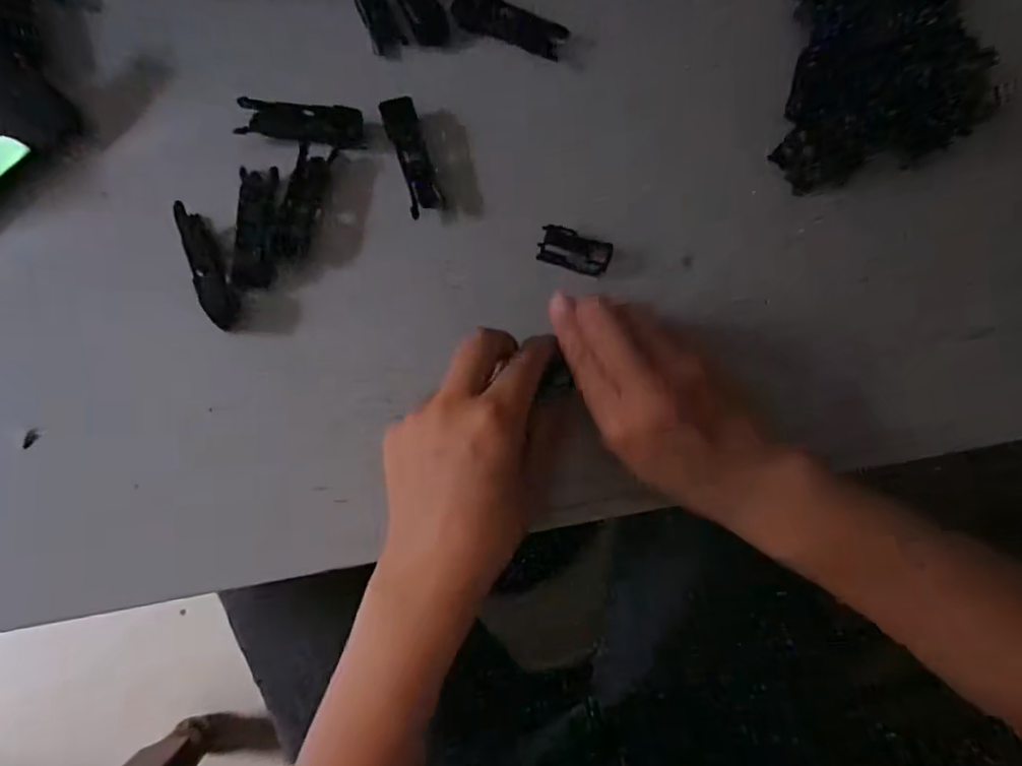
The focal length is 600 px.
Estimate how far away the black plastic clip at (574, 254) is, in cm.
33.1
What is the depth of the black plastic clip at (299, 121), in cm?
33.1
